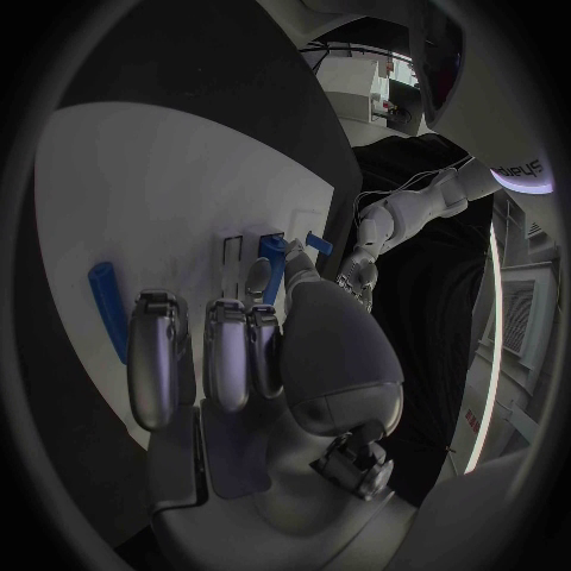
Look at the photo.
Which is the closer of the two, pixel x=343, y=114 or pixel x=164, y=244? pixel x=164, y=244
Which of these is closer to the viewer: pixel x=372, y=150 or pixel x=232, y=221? pixel x=232, y=221
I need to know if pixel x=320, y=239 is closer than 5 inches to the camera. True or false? false
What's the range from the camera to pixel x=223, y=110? 3.0 inches
